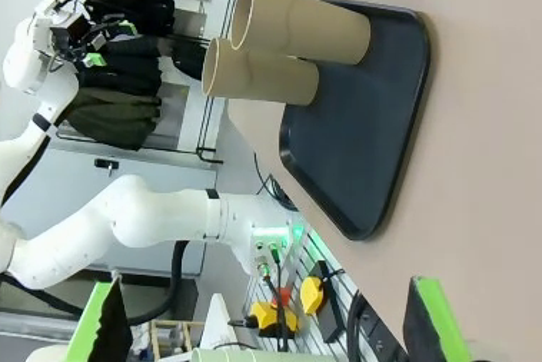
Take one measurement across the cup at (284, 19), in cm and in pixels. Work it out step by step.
Actual span: about 17.0 cm
Edges: (233, 12), (369, 31)
Apparent span = sqrt((369 - 233)^2 + (31 - 12)^2) = 137 px
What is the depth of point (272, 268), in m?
1.08
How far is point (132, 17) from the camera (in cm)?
396.4
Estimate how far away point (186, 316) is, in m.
4.97
